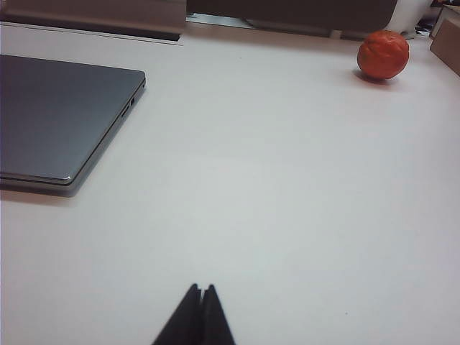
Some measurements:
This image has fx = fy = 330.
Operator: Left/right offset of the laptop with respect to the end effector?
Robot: Estimate: 169 mm to the left.
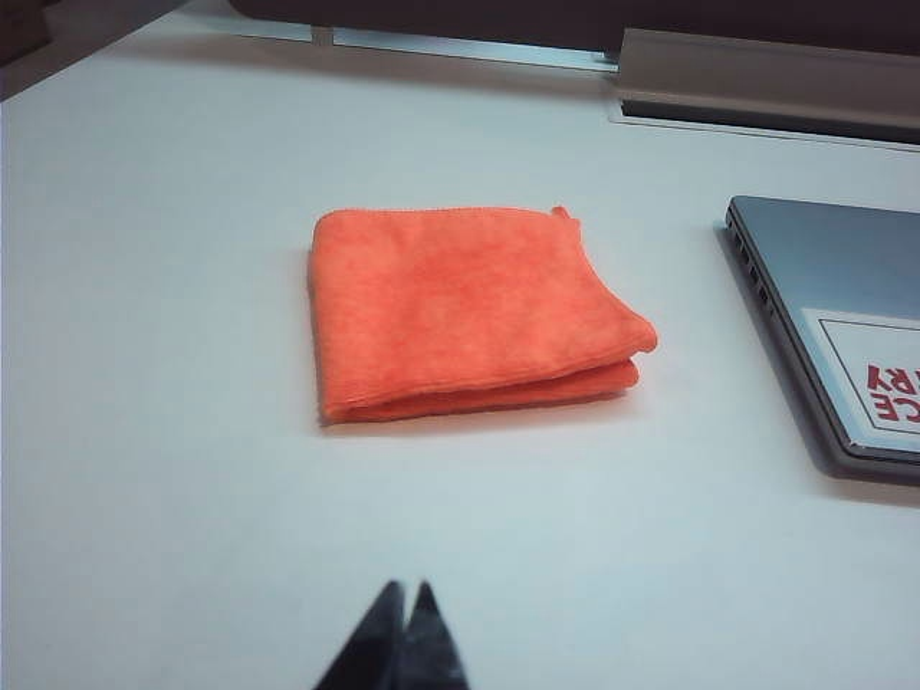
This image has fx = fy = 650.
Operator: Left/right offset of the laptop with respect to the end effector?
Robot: Estimate: 197 mm to the right.
